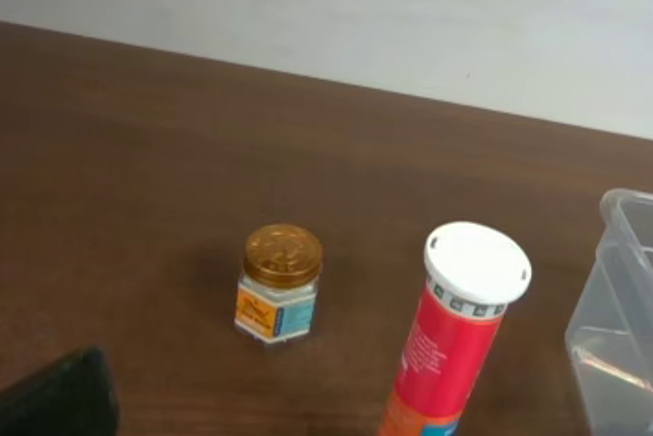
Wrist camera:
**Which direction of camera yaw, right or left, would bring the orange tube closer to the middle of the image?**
right

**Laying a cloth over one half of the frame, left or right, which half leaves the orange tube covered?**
right

